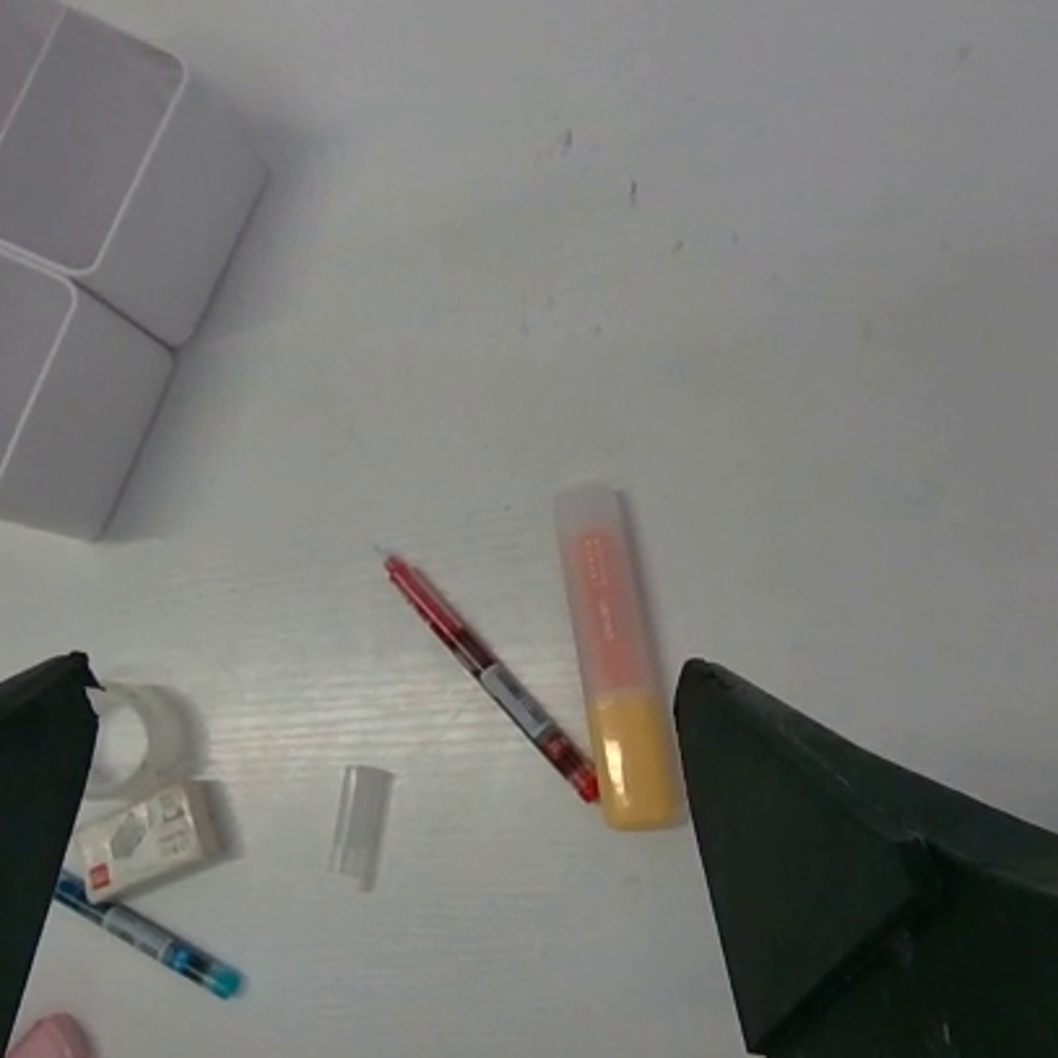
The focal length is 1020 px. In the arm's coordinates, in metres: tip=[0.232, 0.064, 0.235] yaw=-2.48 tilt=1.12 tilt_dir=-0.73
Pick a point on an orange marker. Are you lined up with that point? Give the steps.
Orange marker: at (632, 731)
Spot straight below the gripper: (624, 739)
Gap right in the image ≈ 0.003 m
Gap up in the image ≈ 0.002 m
Image right, in the arm's axes = (cos(yaw), sin(yaw)) = (cos(-2.48), sin(-2.48)) = (-0.789, -0.614)
Image up, in the arm's axes = (-sin(yaw), cos(yaw)) = (0.614, -0.789)
Move = gap right × image right + gap up × image up = 0.003 × (-0.789, -0.614) + 0.002 × (0.614, -0.789) = (-0.001, -0.003) m
Target = tip + move = (0.232, 0.064) + (-0.001, -0.003) = (0.231, 0.061) m
Length of the move = √((-0.001)² + (-0.003)²) = 0.003 m
Lined up (within 0.02 m)? 0.003 < 0.02, so yes
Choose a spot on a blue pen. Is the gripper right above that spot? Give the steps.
Blue pen: at (123, 924)
Spot straight below the gripper: (624, 739)
Gap right in the image ≈ -0.195 m
Gap up in the image ≈ -0.070 m
Image right, in the arm's axes = (cos(yaw), sin(yaw)) = (cos(-2.48), sin(-2.48)) = (-0.789, -0.614)
Image up, in the arm's axes = (-sin(yaw), cos(yaw)) = (0.614, -0.789)
Move = gap right × image right + gap up × image up = -0.195 × (-0.789, -0.614) + (-0.070) × (0.614, -0.789) = (0.111, 0.175) m
Target = tip + move = (0.232, 0.064) + (0.111, 0.175) = (0.343, 0.239) m
Length of the move = √(0.111² + 0.175²) = 0.207 m
Lined up (within 0.02 m)? 0.207 ≥ 0.02, so no
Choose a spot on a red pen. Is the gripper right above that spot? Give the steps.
Red pen: at (469, 651)
Spot straight below the gripper: (624, 739)
Gap right in the image ≈ -0.056 m
Gap up in the image ≈ 0.032 m
Image right, in the arm's axes = (cos(yaw), sin(yaw)) = (cos(-2.48), sin(-2.48)) = (-0.789, -0.614)
Image up, in the arm's axes = (-sin(yaw), cos(yaw)) = (0.614, -0.789)
Move = gap right × image right + gap up × image up = -0.056 × (-0.789, -0.614) + 0.032 × (0.614, -0.789) = (0.064, 0.009) m
Target = tip + move = (0.232, 0.064) + (0.064, 0.009) = (0.296, 0.073) m
Length of the move = √(0.064² + 0.009²) = 0.065 m
Lined up (within 0.02 m)? 0.065 ≥ 0.02, so no
